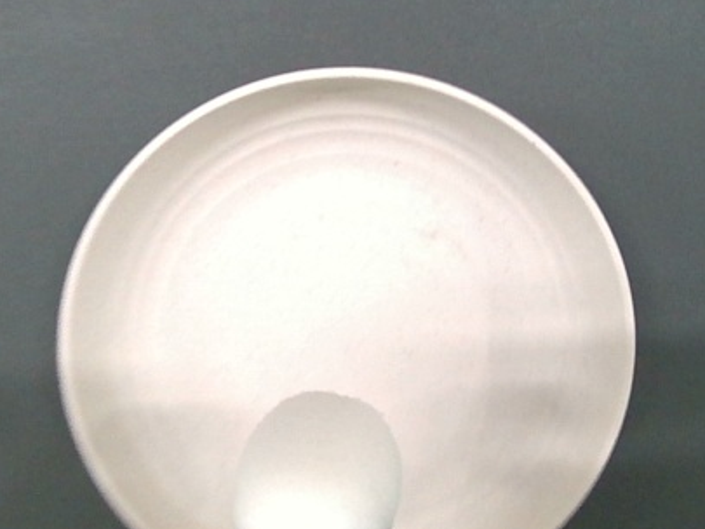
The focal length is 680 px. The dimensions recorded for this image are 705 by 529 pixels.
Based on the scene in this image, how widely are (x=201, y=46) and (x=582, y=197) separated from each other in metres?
0.142

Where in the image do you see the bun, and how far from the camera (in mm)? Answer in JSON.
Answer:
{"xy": [317, 495], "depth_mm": 124}

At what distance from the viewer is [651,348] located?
0.260 m

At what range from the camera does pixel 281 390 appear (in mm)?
255

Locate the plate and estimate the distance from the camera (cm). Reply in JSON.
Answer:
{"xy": [347, 293], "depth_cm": 25.2}

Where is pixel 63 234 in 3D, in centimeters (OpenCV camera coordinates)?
(-10.7, -1.1, 25.1)

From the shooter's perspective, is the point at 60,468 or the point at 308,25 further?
the point at 60,468

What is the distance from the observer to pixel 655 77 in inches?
9.54

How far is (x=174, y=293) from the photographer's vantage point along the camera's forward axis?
0.800ft

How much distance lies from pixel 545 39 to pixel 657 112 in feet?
0.161

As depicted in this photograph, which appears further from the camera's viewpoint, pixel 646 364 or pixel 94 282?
pixel 646 364

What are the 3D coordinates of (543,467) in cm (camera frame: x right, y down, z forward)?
(7.2, 7.6, 25.0)

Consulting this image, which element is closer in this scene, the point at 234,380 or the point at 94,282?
the point at 94,282

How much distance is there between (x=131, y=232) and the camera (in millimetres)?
233

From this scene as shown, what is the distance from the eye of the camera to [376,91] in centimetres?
22.6

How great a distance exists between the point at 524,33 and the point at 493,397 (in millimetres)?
135

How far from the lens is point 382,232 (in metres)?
0.249

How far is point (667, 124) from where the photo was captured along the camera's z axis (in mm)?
245

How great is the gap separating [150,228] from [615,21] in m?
0.179
